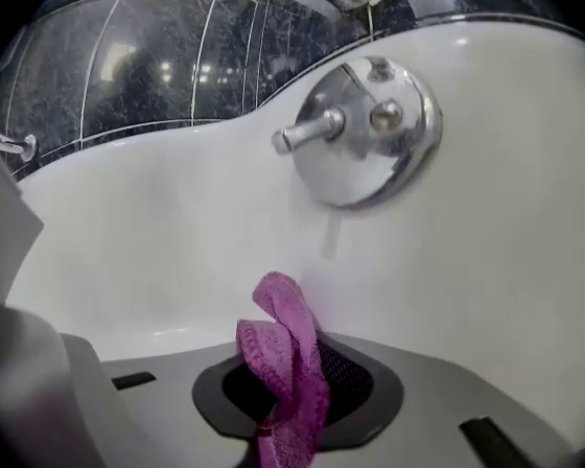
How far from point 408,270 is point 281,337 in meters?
0.075

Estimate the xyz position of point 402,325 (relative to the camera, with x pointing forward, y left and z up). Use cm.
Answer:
(5.5, -5.0, -4.1)

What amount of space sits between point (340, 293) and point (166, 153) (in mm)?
287

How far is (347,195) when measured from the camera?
2.90 inches

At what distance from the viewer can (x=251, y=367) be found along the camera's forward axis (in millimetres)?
59

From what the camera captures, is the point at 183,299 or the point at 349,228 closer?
the point at 349,228

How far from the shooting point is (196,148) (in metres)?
0.206

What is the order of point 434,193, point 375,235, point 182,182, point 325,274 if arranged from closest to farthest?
point 434,193, point 375,235, point 325,274, point 182,182

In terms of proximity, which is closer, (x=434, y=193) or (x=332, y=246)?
(x=434, y=193)

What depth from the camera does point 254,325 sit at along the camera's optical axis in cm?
8.2

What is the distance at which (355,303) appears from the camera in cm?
7.7

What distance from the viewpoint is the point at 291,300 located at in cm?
9.7

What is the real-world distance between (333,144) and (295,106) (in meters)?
0.068

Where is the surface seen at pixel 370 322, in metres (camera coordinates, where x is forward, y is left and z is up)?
(0.069, -0.040, -0.045)

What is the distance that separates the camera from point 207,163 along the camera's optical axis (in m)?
0.212

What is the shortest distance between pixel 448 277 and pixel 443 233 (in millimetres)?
17

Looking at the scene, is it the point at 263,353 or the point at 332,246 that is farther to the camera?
the point at 332,246

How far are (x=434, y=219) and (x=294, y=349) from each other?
0.097m

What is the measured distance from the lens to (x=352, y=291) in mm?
79

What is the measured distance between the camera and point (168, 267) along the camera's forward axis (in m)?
0.218

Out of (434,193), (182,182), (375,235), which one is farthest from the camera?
(182,182)

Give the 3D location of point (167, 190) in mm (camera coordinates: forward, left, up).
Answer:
(203, 186, 68)
